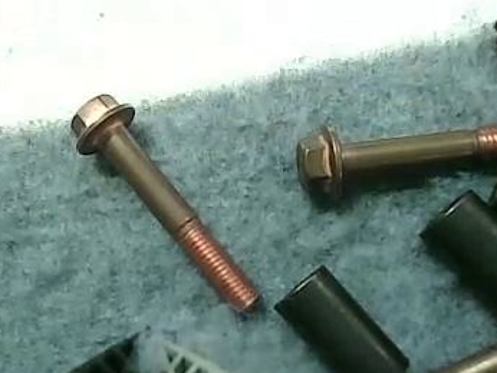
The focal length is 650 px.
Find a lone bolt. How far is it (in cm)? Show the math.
Position in the image: (167, 202)
Edge pixels: (83, 106), (252, 280)
Size in pixels = sqrt((252 - 83)^2 + (280 - 106)^2) = 243 px
Actual size: about 7.0 cm
Distance = focal length * actual size / size in pixels = 650 * 7.0 / 243 = 18.7 cm
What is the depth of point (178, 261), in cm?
19.1
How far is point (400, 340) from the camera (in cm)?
17.9
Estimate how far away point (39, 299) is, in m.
0.196
